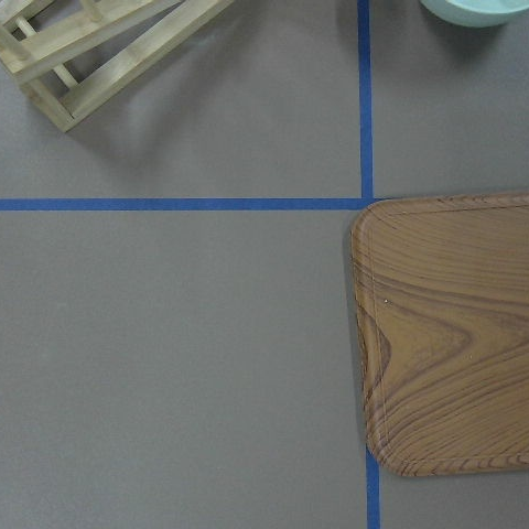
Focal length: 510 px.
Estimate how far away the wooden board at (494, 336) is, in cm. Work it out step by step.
Actual size ≈ 21.2 cm
Edge pixels: (485, 196), (503, 468)
Size in pixels = √((503 - 485)² + (468 - 196)²) = 273 px
Distance from the camera = focal length · actual size / size in pixels = 510 · 21.2 / 273 = 39.6 cm
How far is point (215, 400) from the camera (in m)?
0.41
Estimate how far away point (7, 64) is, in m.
0.34
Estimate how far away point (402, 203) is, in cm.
41.4
